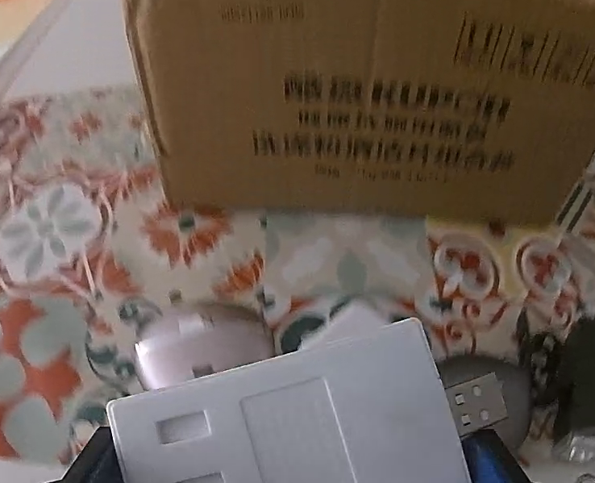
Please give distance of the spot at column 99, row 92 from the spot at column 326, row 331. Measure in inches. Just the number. 11
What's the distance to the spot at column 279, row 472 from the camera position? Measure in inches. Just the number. 4
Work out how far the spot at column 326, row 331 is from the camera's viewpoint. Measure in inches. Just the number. 8
